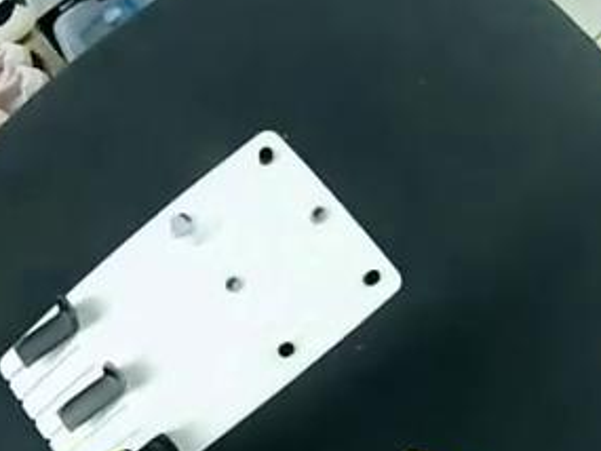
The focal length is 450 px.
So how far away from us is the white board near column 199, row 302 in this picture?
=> 32.4 cm
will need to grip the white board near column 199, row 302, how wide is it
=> 15.9 cm
